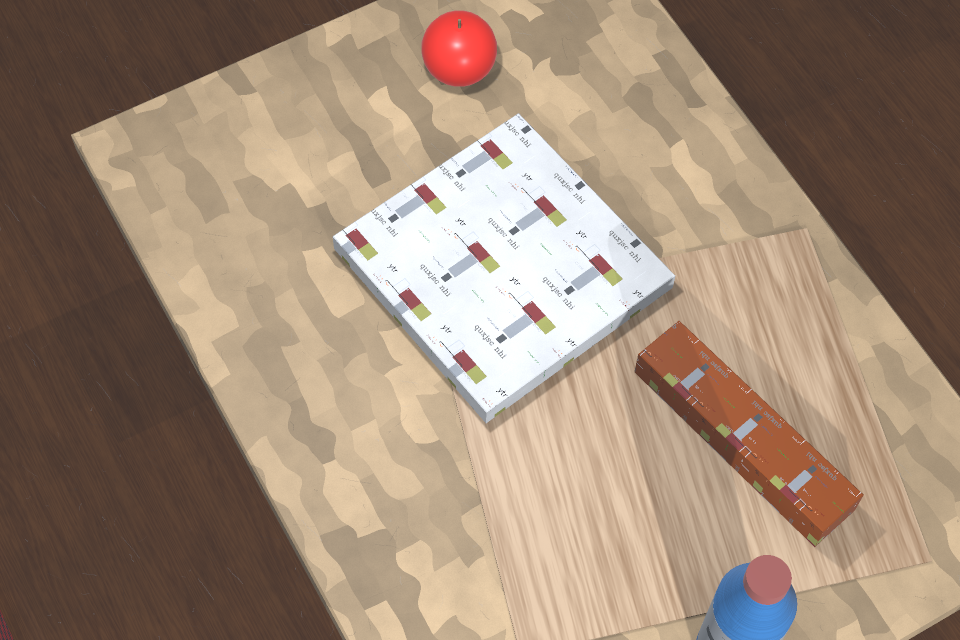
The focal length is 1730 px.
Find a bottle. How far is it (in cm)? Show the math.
Pixel: (752, 603)
Edge pixels: (713, 597), (796, 597)
Apparent size = 796 - 713 = 83 px
Physical size: about 5.6 cm
Depth = focal length * physical size / apparent size = 1730 * 5.6 / 83 = 116.7 cm
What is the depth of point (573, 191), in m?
1.432
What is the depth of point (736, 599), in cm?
115.5
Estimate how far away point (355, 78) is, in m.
1.511
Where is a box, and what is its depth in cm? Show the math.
Pixel: (503, 265)
Edge pixels: (413, 339), (589, 187)
Apparent size = sqrt((589 - 413)^2 + (339 - 187)^2) = 233 px
Physical size: about 20.0 cm
Depth = focal length * physical size / apparent size = 1730 * 20.0 / 233 = 148.5 cm
